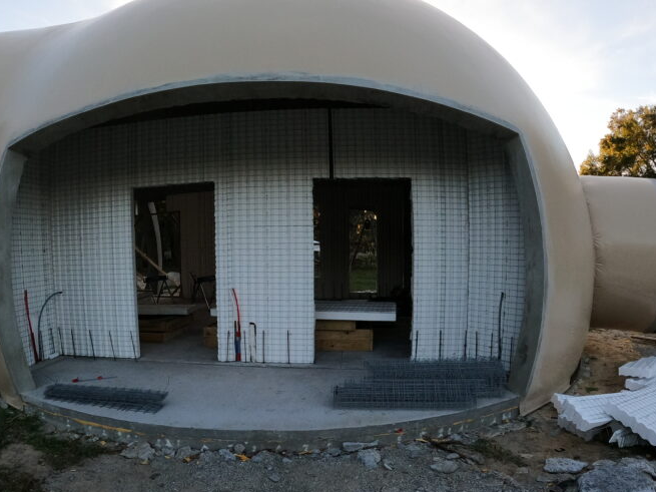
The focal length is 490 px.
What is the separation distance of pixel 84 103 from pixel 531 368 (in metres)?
5.32

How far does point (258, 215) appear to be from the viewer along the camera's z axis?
253 inches

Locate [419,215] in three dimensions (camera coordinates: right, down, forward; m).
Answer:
(1.11, -0.36, 6.58)

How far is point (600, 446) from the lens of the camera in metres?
4.89

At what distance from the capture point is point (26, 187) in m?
6.47

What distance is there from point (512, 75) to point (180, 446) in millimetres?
5439

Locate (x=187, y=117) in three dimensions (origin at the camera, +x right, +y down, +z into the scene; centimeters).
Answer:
(-190, -170, 663)

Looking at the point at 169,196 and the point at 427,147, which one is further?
the point at 169,196

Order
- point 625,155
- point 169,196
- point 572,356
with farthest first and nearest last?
point 625,155 → point 169,196 → point 572,356

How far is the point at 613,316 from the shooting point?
261 inches

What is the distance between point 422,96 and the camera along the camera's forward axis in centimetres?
499

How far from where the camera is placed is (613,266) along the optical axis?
6.41m

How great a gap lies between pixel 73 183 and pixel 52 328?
7.00 feet

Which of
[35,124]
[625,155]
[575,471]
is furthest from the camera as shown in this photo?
[625,155]

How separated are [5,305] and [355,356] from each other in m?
4.49

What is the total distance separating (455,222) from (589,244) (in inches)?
58.1

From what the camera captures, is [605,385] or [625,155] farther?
[625,155]

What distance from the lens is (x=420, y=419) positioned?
186 inches

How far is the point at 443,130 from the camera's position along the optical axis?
6772mm

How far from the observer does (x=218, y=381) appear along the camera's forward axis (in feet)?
18.9

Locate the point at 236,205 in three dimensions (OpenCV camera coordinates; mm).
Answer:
(-1218, -516, 6454)

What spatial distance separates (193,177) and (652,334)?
9.53 metres

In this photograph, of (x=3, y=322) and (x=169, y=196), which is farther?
(x=169, y=196)
